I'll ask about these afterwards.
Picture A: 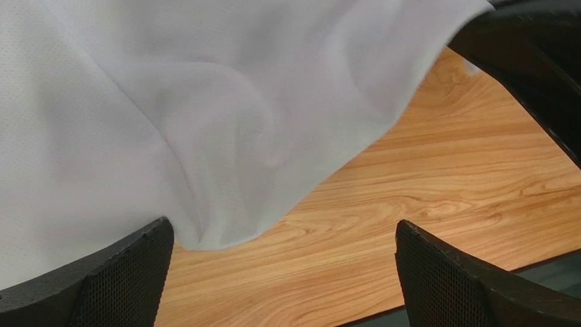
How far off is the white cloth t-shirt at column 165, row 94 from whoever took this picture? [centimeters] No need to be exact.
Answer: Roughly 18 cm.
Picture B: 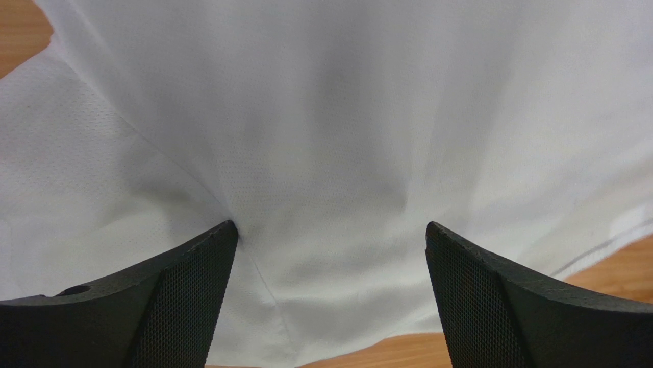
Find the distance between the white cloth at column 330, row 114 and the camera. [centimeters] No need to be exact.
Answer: Roughly 14 cm.
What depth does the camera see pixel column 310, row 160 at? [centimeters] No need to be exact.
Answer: Looks like 14 cm.
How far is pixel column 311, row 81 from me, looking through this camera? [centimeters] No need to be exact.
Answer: 13 cm, roughly.
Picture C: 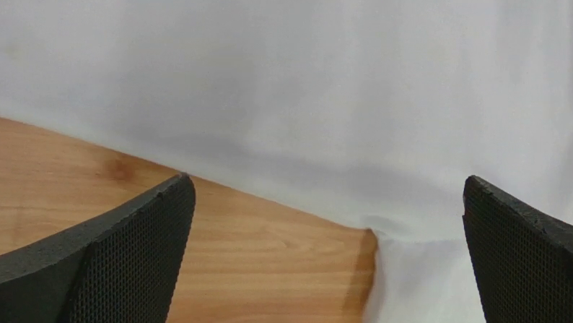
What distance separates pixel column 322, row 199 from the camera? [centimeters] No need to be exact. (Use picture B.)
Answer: Its depth is about 16 cm.
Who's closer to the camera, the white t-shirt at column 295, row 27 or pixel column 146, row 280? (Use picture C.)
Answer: Pixel column 146, row 280.
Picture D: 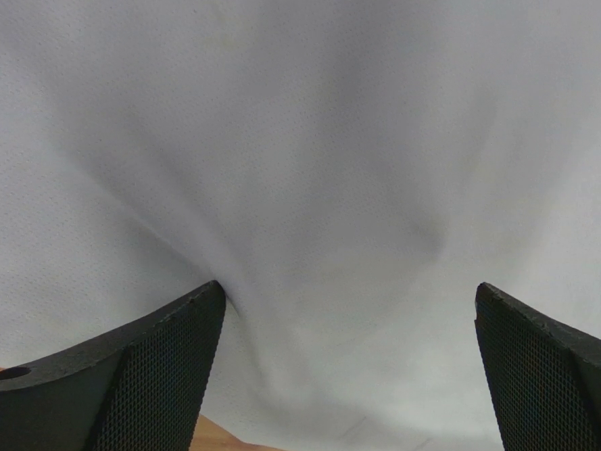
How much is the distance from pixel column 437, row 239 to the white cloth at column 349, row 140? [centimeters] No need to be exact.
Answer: Best guess: 5 cm.
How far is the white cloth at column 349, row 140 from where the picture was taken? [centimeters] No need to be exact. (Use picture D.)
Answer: About 14 cm.
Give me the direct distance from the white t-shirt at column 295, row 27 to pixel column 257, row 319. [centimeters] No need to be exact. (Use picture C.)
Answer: 17 cm
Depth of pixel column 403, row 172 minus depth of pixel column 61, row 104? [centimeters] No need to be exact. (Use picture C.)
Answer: It's 6 cm farther away.
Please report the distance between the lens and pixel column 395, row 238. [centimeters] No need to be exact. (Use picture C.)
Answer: The camera is 30 cm from pixel column 395, row 238.
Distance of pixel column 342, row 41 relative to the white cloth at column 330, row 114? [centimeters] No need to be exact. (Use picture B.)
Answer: ~3 cm
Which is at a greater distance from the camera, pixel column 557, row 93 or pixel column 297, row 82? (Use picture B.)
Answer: Pixel column 557, row 93 is deeper.
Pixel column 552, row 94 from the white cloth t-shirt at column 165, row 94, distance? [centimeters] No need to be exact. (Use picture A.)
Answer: Roughly 15 cm in a straight line.
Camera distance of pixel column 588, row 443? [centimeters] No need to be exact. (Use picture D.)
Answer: 7 cm or so.
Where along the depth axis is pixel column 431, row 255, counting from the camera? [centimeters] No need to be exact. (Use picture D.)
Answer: Roughly 16 cm.
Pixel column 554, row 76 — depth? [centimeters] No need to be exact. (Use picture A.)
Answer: Roughly 13 cm from the viewpoint.
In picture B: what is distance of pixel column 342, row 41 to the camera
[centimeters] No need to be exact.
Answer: Close to 12 cm.
